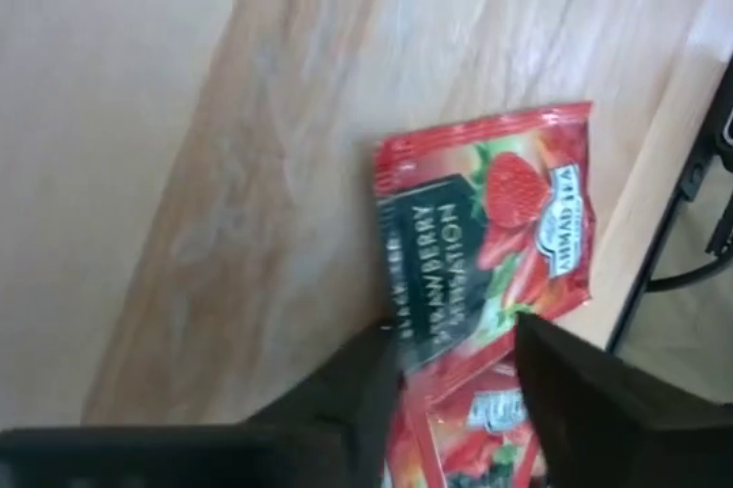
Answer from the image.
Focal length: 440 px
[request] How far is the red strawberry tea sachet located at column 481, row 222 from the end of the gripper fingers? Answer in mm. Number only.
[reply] 29
